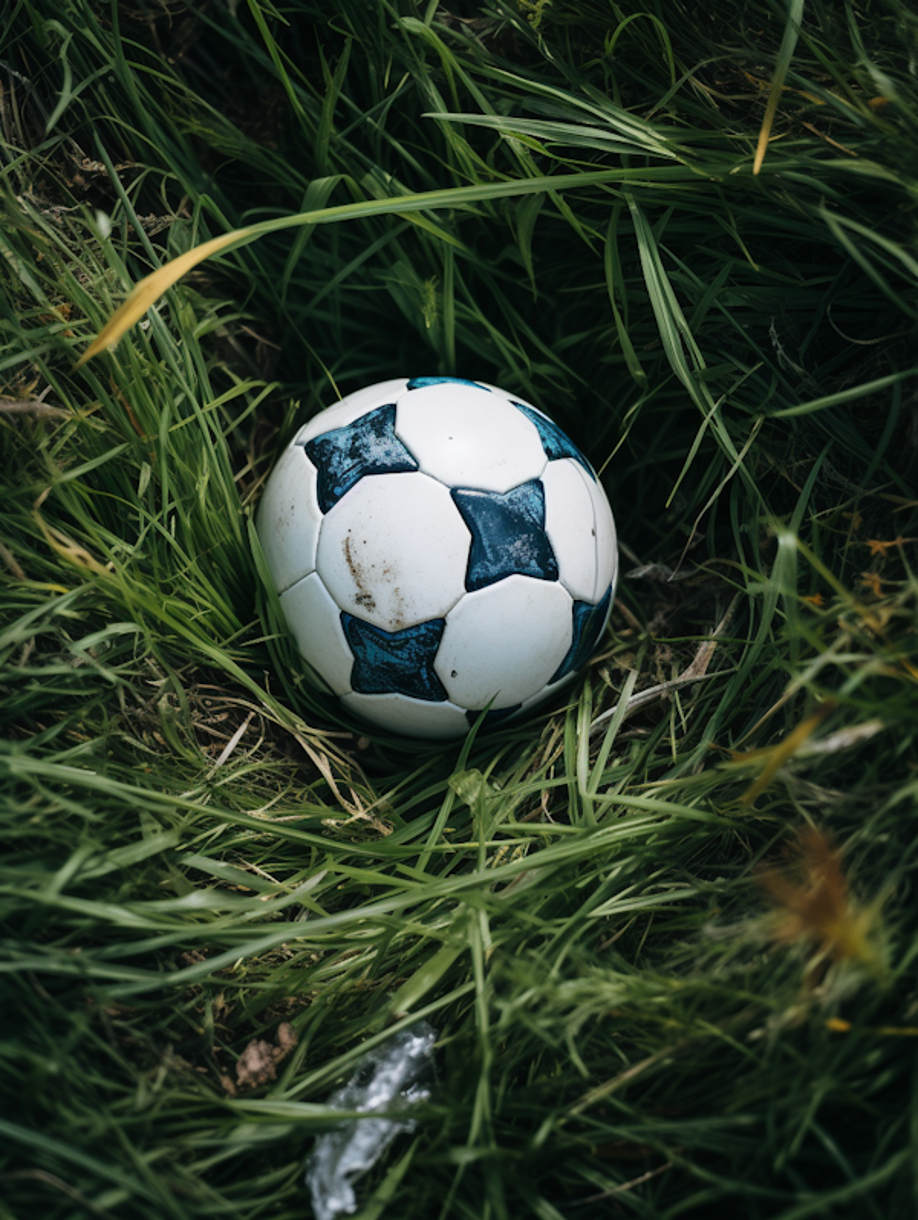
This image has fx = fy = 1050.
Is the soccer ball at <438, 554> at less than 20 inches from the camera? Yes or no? no
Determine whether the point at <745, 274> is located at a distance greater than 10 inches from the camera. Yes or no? yes
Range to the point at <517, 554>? 24.6 inches
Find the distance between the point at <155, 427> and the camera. 25.9 inches
